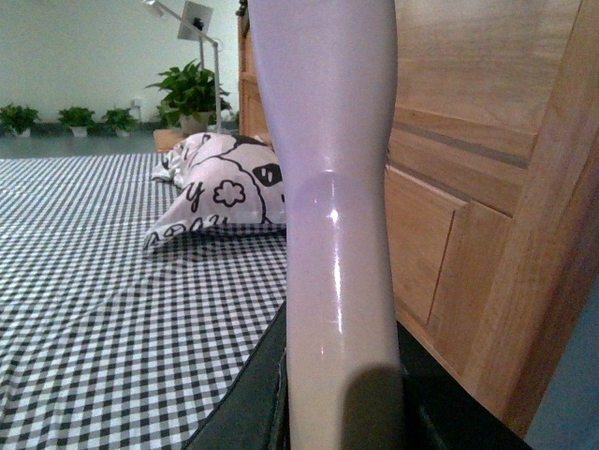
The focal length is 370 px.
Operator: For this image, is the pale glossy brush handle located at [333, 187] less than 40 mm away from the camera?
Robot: No.
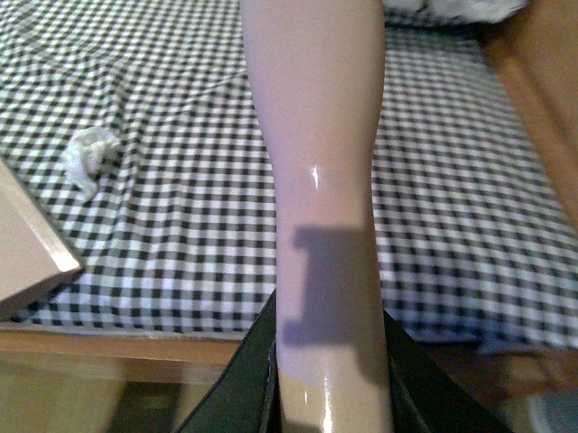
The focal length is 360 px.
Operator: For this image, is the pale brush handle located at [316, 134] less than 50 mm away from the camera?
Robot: No.
